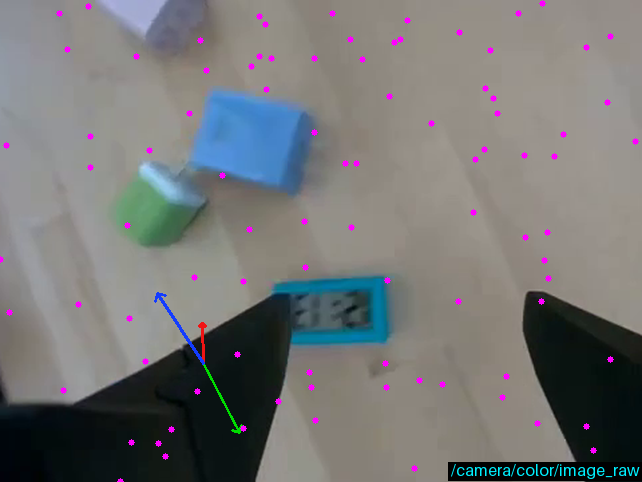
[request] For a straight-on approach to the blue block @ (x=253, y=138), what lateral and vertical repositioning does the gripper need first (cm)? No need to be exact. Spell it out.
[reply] seven centimetres to the left; two centimetres up
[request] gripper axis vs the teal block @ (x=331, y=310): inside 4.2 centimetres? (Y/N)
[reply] N
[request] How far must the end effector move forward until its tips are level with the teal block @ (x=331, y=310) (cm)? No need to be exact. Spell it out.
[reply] eleven centimetres
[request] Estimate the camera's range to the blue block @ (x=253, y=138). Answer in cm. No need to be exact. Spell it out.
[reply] twenty-three centimetres
